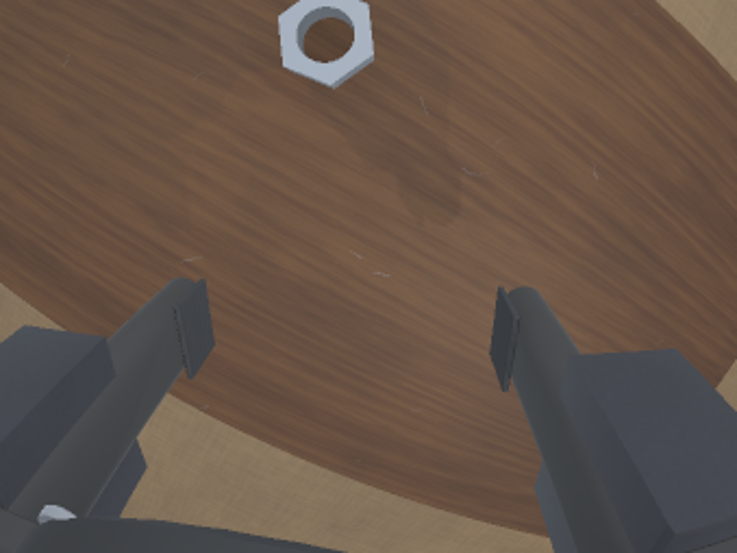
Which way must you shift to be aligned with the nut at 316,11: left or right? Left.
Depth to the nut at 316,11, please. 11.8 centimetres.
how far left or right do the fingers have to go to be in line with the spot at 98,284 9.9 centimetres left.
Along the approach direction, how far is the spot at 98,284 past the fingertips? 3.5 centimetres.
